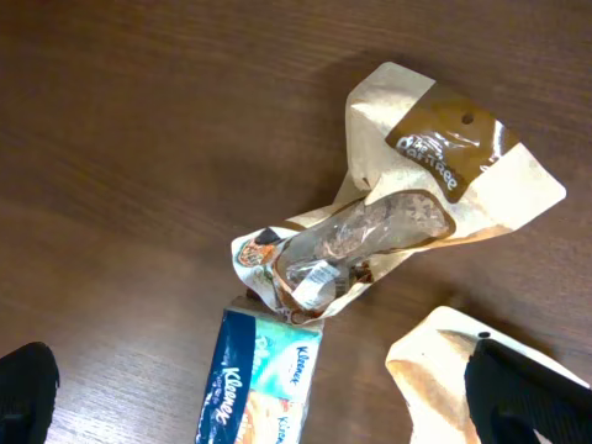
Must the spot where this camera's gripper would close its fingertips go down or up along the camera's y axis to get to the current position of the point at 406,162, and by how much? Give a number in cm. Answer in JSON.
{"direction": "up", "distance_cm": 7.4}

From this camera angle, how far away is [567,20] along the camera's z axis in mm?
308

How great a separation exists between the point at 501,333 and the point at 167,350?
0.893 ft

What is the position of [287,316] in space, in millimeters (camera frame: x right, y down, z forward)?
(-6, 68, 290)

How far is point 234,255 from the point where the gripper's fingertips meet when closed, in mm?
188

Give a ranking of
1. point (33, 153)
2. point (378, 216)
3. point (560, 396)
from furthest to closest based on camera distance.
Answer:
1. point (33, 153)
2. point (378, 216)
3. point (560, 396)

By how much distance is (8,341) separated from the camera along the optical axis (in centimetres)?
37.4

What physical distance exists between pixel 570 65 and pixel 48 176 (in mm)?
449

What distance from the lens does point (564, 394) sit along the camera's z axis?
6.9 centimetres

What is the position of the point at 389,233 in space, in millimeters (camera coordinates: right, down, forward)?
(65, 8, 287)

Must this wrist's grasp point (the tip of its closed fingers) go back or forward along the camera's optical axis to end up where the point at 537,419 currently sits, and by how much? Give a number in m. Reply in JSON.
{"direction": "back", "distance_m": 0.021}

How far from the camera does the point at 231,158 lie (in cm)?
34.3

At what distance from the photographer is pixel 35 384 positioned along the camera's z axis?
0.083m

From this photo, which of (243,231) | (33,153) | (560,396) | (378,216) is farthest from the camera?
(33,153)

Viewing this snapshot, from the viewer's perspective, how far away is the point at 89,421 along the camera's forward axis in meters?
0.364

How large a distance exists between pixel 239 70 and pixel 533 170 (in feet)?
0.773

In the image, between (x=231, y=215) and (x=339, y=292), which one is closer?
(x=339, y=292)

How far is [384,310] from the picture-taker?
0.328 m

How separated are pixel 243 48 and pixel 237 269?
189mm

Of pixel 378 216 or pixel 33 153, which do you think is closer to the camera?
pixel 378 216

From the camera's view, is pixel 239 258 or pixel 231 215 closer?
pixel 239 258

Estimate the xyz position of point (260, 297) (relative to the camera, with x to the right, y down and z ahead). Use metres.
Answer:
(-0.029, 0.061, 0.320)

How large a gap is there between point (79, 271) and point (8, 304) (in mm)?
87

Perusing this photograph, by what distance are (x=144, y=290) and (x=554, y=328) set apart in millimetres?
336

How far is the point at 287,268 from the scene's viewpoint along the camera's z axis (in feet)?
0.957

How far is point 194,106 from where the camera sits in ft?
1.137

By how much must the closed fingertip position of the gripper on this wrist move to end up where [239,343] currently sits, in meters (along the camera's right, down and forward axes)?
(-0.034, 0.053, 0.190)
